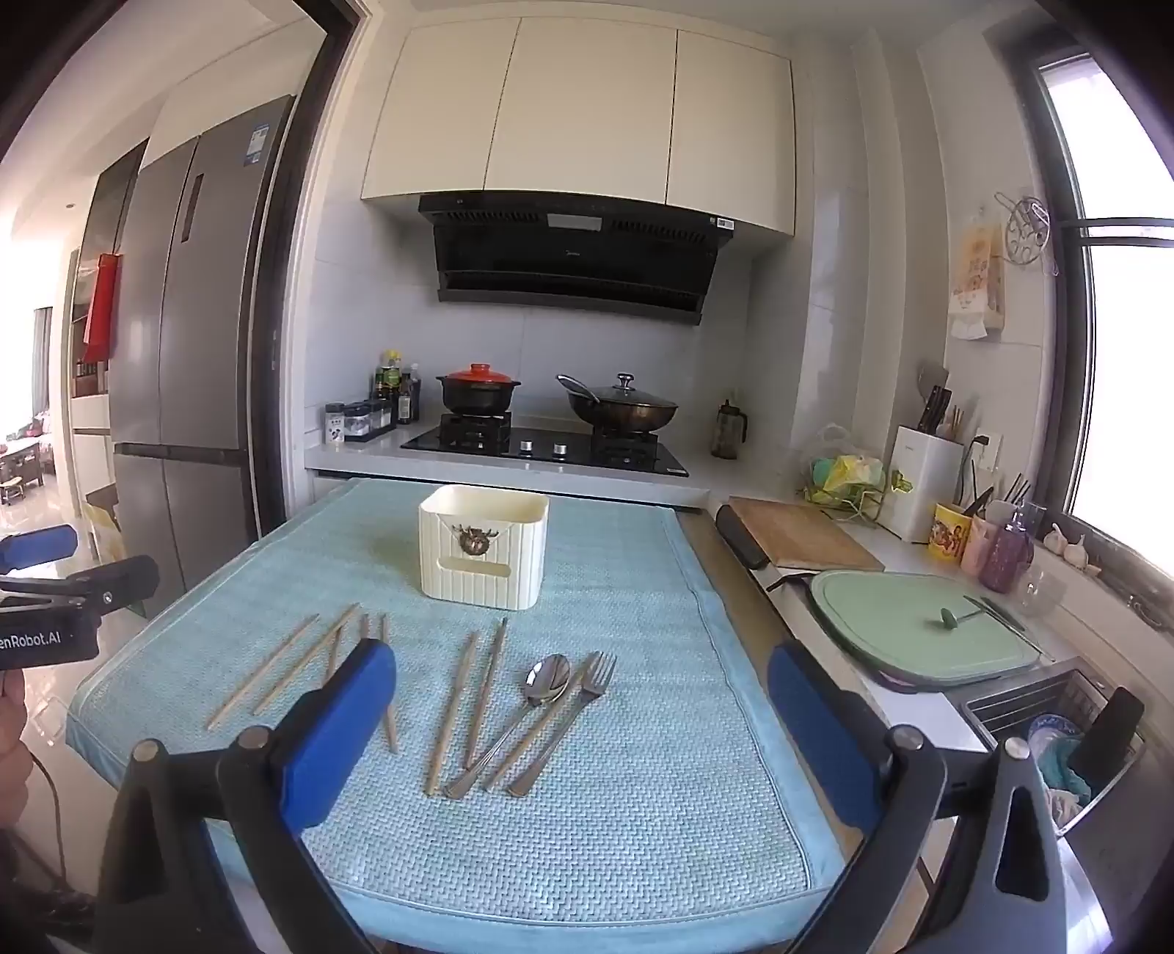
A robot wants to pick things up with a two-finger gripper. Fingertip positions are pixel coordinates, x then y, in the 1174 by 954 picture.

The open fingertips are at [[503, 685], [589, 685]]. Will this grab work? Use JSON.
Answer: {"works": true}

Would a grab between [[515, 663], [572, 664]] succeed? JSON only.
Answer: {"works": false, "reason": "slips"}

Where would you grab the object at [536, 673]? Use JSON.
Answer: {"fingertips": [[516, 685], [577, 685]]}

